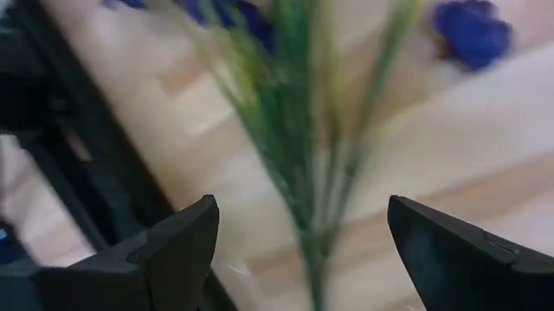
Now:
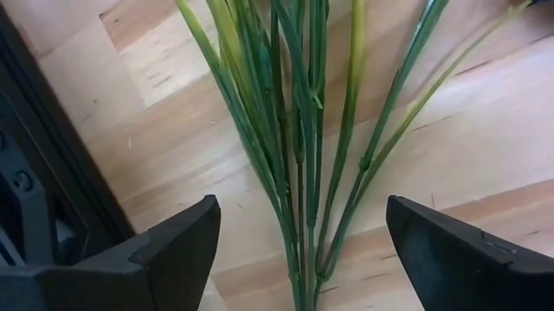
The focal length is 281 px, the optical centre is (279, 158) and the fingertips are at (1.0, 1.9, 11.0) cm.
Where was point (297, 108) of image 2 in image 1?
[296, 136]
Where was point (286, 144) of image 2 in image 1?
[291, 160]
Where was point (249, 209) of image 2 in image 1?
[271, 206]
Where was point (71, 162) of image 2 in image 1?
[141, 178]
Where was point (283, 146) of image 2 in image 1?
[289, 161]
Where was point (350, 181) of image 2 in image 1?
[341, 183]
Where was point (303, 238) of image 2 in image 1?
[310, 226]
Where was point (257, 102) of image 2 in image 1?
[269, 134]
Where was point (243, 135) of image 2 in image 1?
[262, 154]
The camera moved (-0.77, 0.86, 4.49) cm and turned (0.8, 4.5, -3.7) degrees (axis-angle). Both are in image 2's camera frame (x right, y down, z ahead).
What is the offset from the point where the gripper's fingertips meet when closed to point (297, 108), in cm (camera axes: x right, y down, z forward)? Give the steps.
Match in image 1: (296, 136)
Lens distortion: small
Without the rotation = (296, 136) rotated by (-0.8, -4.5, 3.7) degrees = (275, 140)
Parallax in y = 140 - 108 = 32 px
Pixels from centre = 140 - 158 = -18 px
Depth = (focal length * move down - pixels from centre * move ahead) / parallax = (281 * 0.86 - (-18) * 4.49) / 32 = (241.66 - (-80.82)) / 32 = 322.48 / 32 = 10.1 cm
Right of the camera = (x - centre x) * depth / focal length = (297 - 279) * 10.1 / 281 = 0.6 cm
Down from the camera = (y - centre y) * depth / focal length = (108 - 158) * 10.1 / 281 = -1.8 cm
Offset = (right, down, depth) - fingertips = (0.6, -1.8, 10.1) - (1.0, 1.9, 11.0) = (-0.4, -3.7, -0.9) cm
Would closing now pinch that exact spot? no
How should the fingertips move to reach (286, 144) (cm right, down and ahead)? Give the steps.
Match in image 1: (291, 160)
Lens distortion: small
Without the rotation = (291, 160) rotated by (-0.8, -4.5, 3.7) degrees = (269, 164)
Parallax in y = 164 - 144 = 20 px
Pixels from centre = 164 - 158 = 6 px
Depth = (focal length * move down - pixels from centre * move ahead) / parallax = (281 * 0.86 - 6 * 4.49) / 20 = (241.66 - 26.94) / 20 = 214.72 / 20 = 10.7 cm
Right of the camera = (x - centre x) * depth / focal length = (286 - 279) * 10.7 / 281 = 0.3 cm
Down from the camera = (y - centre y) * depth / focal length = (144 - 158) * 10.7 / 281 = -0.5 cm
Offset = (right, down, depth) - fingertips = (0.3, -0.5, 10.7) - (1.0, 1.9, 11.0) = (-0.7, -2.4, -0.3) cm
Would closing now pinch that exact spot? no
